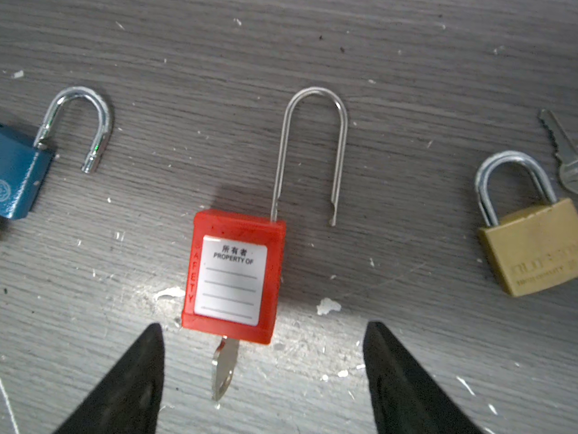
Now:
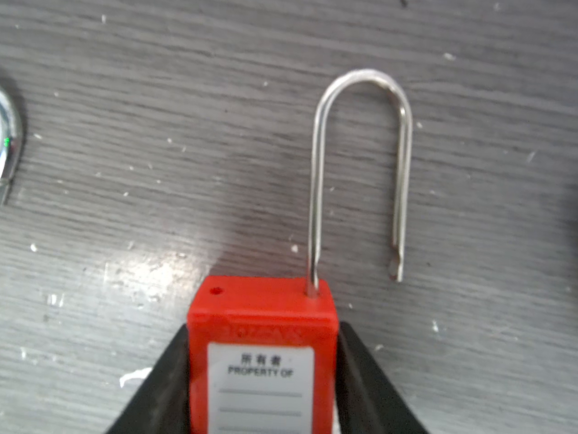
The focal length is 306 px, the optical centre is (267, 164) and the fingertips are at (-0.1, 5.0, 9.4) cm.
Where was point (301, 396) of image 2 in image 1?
[256, 278]
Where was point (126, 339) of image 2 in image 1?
[161, 265]
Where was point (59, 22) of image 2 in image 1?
[139, 62]
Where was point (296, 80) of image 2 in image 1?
[277, 96]
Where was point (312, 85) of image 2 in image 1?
[287, 99]
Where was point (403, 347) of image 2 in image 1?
[349, 277]
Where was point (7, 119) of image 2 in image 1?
[104, 117]
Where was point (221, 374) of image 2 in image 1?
[209, 257]
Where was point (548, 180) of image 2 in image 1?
[442, 160]
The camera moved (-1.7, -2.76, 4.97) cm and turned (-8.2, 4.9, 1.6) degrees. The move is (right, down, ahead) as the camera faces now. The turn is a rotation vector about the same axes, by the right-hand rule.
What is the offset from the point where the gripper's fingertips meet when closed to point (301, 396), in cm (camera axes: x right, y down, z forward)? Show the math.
Same point in image 1: (256, 278)
Lens distortion: small
Without the rotation = (256, 278) rotated by (8.2, -4.9, -1.6) degrees = (233, 231)
Shift in y = 231 − 396 = -165 px
Pixels from centre = 231 − 164 = 67 px
Depth = (focal length × move down − pixels from centre × move ahead) / shift = (306 × (-2.76) − 67 × 4.97) / (-165) = (-844.56 − 332.99) / (-165) = -1177.55 / (-165) = 7.1 cm
Right of the camera ≈ 0.8 cm
Down from the camera ≈ 5.1 cm
Offset = (right, down, depth) − fingertips = (0.8, 5.1, 7.1) − (-0.1, 5.0, 9.4) = (0.9, 0.1, -2.3) cm
Between the fingers? yes
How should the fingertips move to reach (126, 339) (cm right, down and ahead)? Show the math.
Same point in image 1: (161, 265)
Lens distortion: small
Without the rotation = (161, 265) rotated by (8.2, -4.9, -1.6) degrees = (138, 224)
Shift in y = 224 − 339 = -115 px
Pixels from centre = 224 − 164 = 60 px
Depth = (focal length × move down − pixels from centre × move ahead) / shift = (306 × (-2.76) − 60 × 4.97) / (-115) = (-844.56 − 298.2) / (-115) = -1142.76 / (-115) = 9.9 cm
Right of the camera ≈ -4.5 cm
Down from the camera ≈ 5.3 cm
Offset = (right, down, depth) − fingertips = (-4.5, 5.3, 9.9) − (-0.1, 5.0, 9.4) = (-4.4, 0.3, 0.5) cm
Between the fingers? maybe
